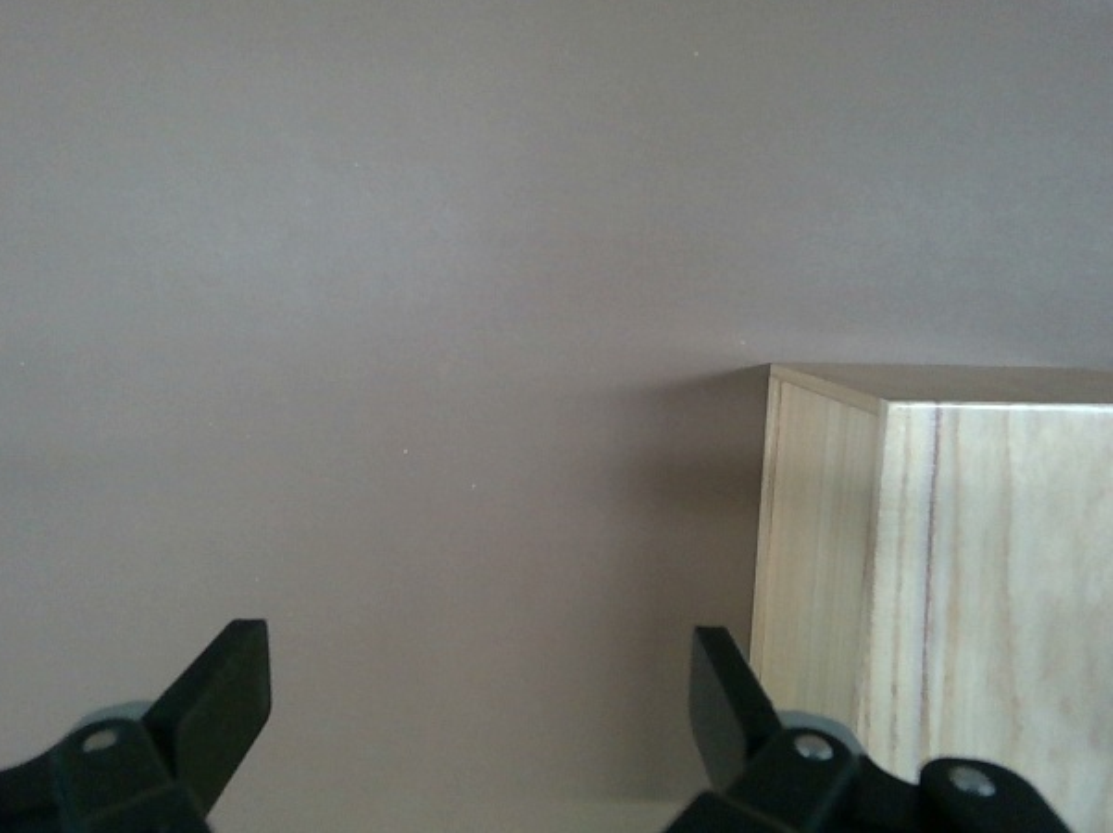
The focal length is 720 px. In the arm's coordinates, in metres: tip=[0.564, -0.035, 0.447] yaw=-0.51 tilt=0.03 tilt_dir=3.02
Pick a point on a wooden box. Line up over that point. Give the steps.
Wooden box: at (934, 574)
Going straight down, the gripper lands at: (531, 415)
Offset right in the picture ≈ 0.236 m
Offset up in the picture ≈ -0.069 m
Picture right, in the arm's axes = (cos(yaw), sin(yaw)) = (cos(-0.51), sin(-0.51)) = (0.873, -0.488)
Picture up, in the arm's axes = (-sin(yaw), cos(yaw)) = (0.488, 0.873)
Move = offset right × picture right + offset up × picture up = 0.236 × (0.873, -0.488) + (-0.069) × (0.488, 0.873) = (0.172, -0.175) m
Goal = tip + move = (0.564, -0.035) + (0.172, -0.175) = (0.736, -0.210) m
Length of the move = √(0.172² + (-0.175)²) = 0.245 m
Lined up to begin with (within 0.02 m)? 0.245 ≥ 0.02, so no
